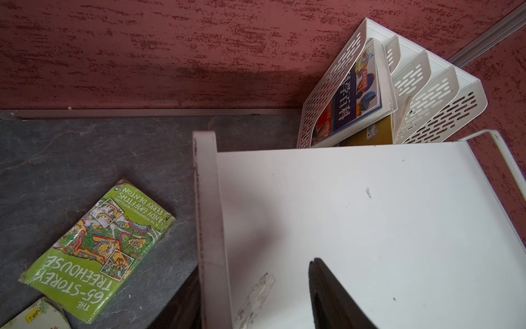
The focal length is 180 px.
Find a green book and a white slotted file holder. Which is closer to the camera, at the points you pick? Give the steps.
Green book: pixel (79, 273), depth: about 31.7 cm
White slotted file holder: pixel (450, 84), depth: about 42.2 cm
Depths: 31.7 < 42.2
Answer: green book
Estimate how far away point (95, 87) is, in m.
0.410
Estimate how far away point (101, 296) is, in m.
0.316
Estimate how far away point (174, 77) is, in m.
0.429
